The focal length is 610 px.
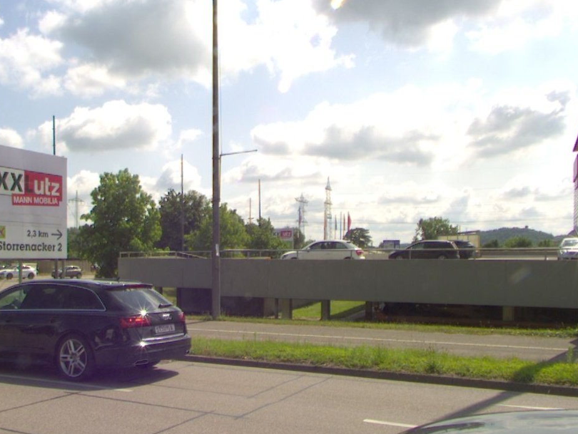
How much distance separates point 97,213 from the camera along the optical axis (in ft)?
119

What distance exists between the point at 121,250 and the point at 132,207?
286 centimetres

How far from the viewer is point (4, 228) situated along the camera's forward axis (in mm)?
22354

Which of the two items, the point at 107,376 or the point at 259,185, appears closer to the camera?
the point at 107,376

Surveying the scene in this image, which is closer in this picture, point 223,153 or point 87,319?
point 87,319

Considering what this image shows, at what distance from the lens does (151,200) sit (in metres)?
38.4

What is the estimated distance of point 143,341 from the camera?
8329 mm

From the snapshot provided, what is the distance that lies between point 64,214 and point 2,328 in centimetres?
1736

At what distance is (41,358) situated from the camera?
28.1 ft

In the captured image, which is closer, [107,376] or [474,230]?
[107,376]

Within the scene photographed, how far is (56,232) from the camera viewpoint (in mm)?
24913

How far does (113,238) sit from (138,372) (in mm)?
28773

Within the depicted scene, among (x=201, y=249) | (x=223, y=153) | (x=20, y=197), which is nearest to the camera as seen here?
(x=223, y=153)

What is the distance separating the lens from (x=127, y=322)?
27.0 ft

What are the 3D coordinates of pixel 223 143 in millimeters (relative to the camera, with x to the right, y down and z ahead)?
(-1827, -1903, 16685)

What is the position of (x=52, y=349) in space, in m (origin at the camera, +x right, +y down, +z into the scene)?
(-3.44, 1.84, 8.44)

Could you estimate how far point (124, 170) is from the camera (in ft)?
130

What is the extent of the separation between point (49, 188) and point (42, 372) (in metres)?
17.1

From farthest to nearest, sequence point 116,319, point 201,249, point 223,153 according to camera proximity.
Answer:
point 201,249 > point 223,153 > point 116,319

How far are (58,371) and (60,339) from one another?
947mm

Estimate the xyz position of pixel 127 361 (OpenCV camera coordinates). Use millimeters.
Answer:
(-2218, 1896, 8119)

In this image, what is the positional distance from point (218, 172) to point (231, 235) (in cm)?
3429

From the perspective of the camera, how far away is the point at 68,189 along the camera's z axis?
84.4ft
